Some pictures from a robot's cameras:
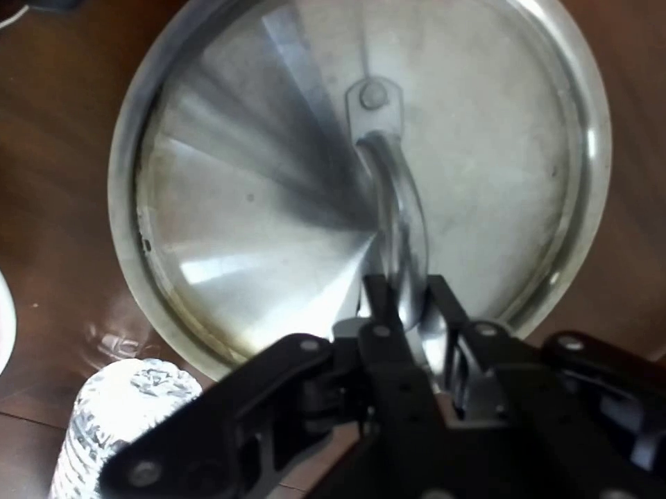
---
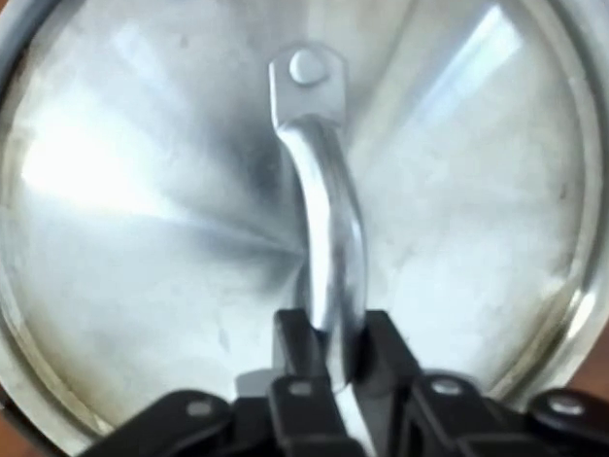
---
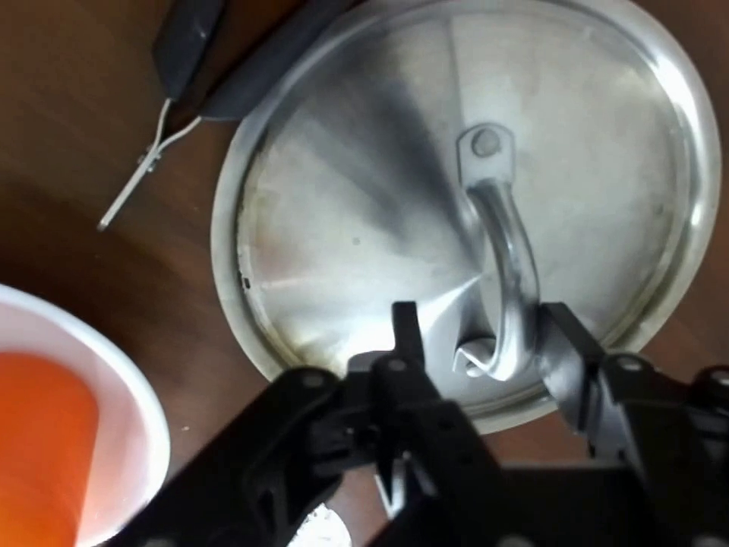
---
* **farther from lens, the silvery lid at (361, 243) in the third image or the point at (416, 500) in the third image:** The silvery lid at (361, 243) in the third image
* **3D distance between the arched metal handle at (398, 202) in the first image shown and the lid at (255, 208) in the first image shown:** 54 mm
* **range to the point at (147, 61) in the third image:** 168 mm
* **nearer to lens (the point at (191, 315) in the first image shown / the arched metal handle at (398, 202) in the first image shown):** The arched metal handle at (398, 202) in the first image shown
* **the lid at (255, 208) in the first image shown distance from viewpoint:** 186 mm
